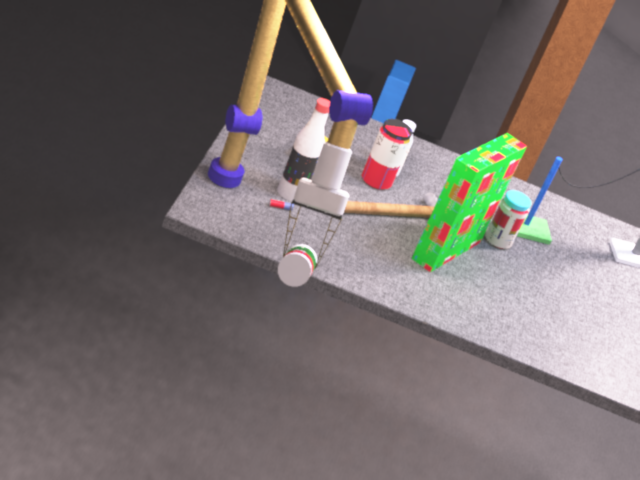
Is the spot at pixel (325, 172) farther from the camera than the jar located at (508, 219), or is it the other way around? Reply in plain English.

The jar located at (508, 219) is the more distant one.

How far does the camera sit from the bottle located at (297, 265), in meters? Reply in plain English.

Its depth is about 2.36 metres.

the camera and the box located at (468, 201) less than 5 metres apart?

Yes

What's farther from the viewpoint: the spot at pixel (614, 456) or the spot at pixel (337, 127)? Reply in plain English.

The spot at pixel (614, 456), it's more distant.

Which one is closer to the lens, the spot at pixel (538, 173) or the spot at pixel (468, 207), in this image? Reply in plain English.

The spot at pixel (468, 207) is in front.

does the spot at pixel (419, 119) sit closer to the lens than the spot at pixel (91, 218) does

No

